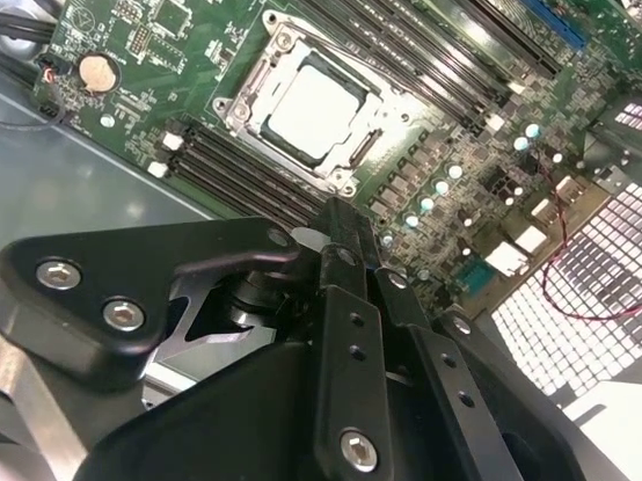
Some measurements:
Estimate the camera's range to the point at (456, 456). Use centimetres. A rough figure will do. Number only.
7
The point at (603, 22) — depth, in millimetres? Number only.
209
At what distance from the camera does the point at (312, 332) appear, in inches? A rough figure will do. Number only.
4
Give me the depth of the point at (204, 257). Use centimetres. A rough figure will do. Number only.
9
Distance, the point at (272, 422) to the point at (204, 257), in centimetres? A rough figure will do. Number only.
4
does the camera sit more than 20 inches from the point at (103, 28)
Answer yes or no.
No.
